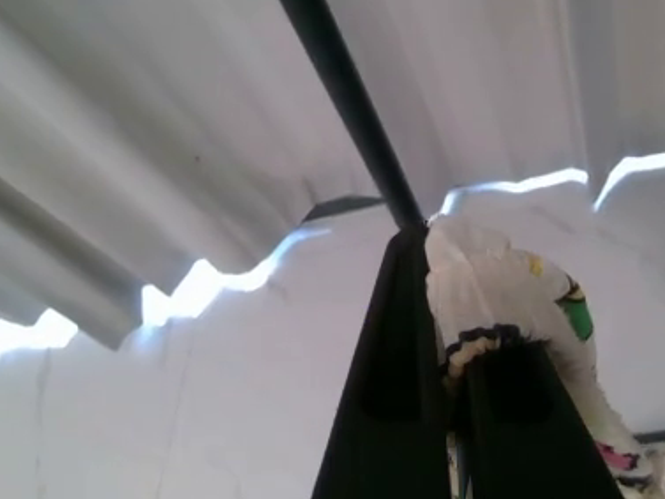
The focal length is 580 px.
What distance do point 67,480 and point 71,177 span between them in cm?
77.7

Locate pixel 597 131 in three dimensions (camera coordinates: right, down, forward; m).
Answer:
(0.625, -0.279, 1.308)

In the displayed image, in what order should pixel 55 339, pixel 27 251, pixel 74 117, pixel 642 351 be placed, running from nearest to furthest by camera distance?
1. pixel 642 351
2. pixel 74 117
3. pixel 27 251
4. pixel 55 339

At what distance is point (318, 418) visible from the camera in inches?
51.90

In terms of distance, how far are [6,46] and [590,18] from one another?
1.13 metres

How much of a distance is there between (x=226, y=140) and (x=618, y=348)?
1013mm

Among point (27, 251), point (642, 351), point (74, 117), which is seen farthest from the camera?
point (27, 251)

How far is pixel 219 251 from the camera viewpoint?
1.62 metres

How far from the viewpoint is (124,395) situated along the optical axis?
1.60 meters

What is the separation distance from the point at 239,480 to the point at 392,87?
0.95m

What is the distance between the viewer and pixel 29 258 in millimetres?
1470

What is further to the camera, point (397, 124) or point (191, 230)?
point (191, 230)

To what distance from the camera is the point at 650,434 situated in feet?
3.26

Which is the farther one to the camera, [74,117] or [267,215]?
[267,215]

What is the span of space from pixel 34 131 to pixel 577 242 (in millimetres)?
1235

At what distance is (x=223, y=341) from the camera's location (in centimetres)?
157.0

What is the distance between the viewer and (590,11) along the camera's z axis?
1099 millimetres

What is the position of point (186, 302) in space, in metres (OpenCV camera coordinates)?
(-0.417, 0.154, 1.705)

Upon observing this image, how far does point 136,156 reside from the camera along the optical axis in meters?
1.37

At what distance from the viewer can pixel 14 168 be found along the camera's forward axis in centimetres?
131.6

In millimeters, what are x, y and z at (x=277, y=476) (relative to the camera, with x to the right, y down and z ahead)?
(-118, 506, 1284)

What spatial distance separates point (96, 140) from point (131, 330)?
0.65 metres

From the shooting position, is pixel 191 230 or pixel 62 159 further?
pixel 191 230
